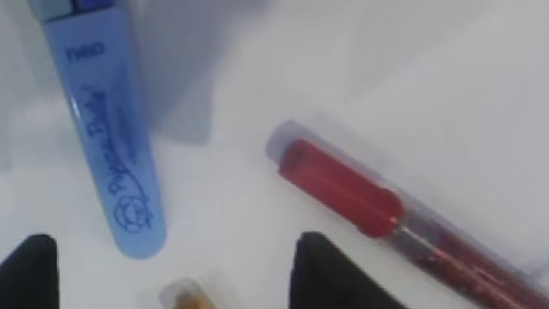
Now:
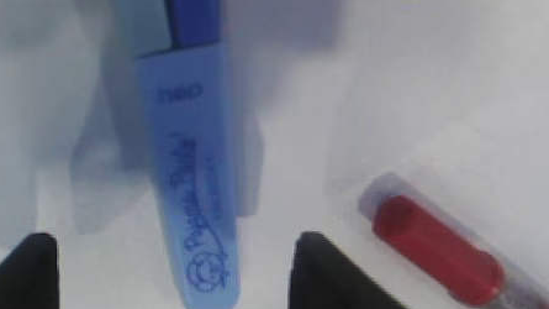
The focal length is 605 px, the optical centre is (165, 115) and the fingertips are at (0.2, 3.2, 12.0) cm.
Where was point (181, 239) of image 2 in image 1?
[105, 184]
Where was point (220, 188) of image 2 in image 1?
[133, 136]
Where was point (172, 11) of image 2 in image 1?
out of view
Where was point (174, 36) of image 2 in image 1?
[74, 2]
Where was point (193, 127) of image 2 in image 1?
[100, 81]
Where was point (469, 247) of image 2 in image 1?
[373, 187]
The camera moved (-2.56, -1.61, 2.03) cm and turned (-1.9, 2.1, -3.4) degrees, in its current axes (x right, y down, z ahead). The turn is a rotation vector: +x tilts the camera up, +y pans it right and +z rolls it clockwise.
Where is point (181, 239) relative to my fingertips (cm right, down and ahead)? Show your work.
Same point in image 1: (105, 184)
Lens distortion: small
Without the rotation = (105, 184) rotated by (1.9, -2.1, 3.4) degrees = (79, 160)
Shift in x = 79 - 181 = -102 px
Pixels from centre = 79 - 165 = -86 px
Depth = (focal length · move right - pixels from centre · move ahead) / shift = (605 · (-2.56) - (-86) · 2.03) / (-102) = (-1548.8 - (-174.58)) / (-102) = -1374.22 / (-102) = 13.5 cm
Right of the camera = (x - centre x) · depth / focal length = (181 - 165) · 13.5 / 605 = 0.4 cm
Down from the camera = (y - centre y) · depth / focal length = (239 - 115) · 13.5 / 605 = 2.8 cm
Offset = (right, down, depth) - fingertips = (0.4, 2.8, 13.5) - (0.2, 3.2, 12.0) = (0.2, -0.4, 1.5) cm
Would the fingertips close on that exact spot? no
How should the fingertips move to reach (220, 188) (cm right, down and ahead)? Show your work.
Same point in image 1: (133, 136)
Lens distortion: small
Without the rotation = (133, 136) rotated by (1.9, -2.1, 3.4) degrees = (110, 113)
Shift in x = 110 - 220 = -110 px
Pixels from centre = 110 - 165 = -55 px
Depth = (focal length · move right - pixels from centre · move ahead) / shift = (605 · (-2.56) - (-55) · 2.03) / (-110) = (-1548.8 - (-111.65)) / (-110) = -1437.15 / (-110) = 13.1 cm
Right of the camera = (x - centre x) · depth / focal length = (220 - 165) · 13.1 / 605 = 1.2 cm
Down from the camera = (y - centre y) · depth / focal length = (188 - 115) · 13.1 / 605 = 1.6 cm
Offset = (right, down, depth) - fingertips = (1.2, 1.6, 13.1) - (0.2, 3.2, 12.0) = (1.0, -1.6, 1.1) cm
Would the fingertips close on that exact spot? no
